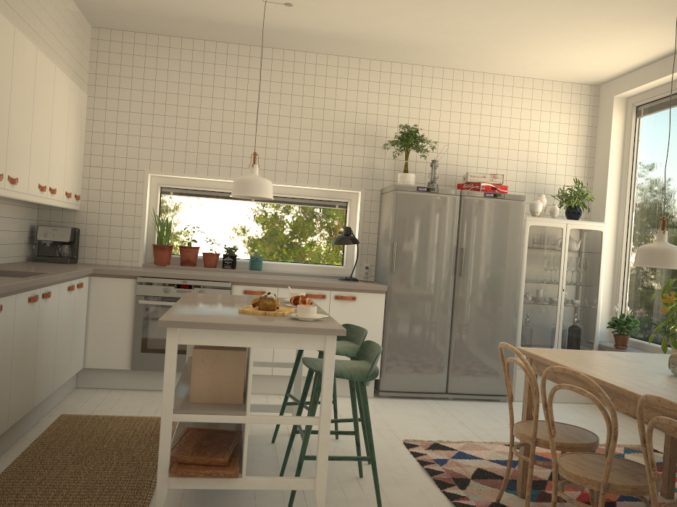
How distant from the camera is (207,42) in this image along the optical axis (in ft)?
18.0

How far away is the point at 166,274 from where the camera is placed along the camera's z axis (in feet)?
16.1

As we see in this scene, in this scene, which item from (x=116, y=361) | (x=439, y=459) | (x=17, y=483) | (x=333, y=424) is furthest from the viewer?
(x=116, y=361)

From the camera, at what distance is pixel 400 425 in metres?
4.50

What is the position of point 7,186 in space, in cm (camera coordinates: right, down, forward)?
(-189, -38, 367)

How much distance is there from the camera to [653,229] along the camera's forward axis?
17.7 feet

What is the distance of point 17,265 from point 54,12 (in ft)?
5.72

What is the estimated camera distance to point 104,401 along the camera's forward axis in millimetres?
4585

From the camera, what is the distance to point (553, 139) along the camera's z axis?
19.6 ft

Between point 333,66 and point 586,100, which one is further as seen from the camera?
point 586,100

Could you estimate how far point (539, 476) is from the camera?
3.60 meters

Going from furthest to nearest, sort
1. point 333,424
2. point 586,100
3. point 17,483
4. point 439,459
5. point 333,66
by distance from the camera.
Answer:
point 586,100, point 333,66, point 333,424, point 439,459, point 17,483

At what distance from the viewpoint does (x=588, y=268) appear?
5.57 metres

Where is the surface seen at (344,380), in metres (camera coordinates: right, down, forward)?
(0.05, 1.03, 5.22)

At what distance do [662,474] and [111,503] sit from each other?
2.80 meters

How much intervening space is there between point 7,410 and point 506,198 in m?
3.95

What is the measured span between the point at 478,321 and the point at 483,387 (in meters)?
0.56

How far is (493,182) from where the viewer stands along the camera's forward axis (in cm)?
544

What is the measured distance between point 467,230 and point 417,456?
2.15m

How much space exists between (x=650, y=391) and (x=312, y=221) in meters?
3.79

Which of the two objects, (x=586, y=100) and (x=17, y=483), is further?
(x=586, y=100)

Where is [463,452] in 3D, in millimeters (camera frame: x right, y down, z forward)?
(768, 1222, 3943)

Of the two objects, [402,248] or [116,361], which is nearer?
[116,361]
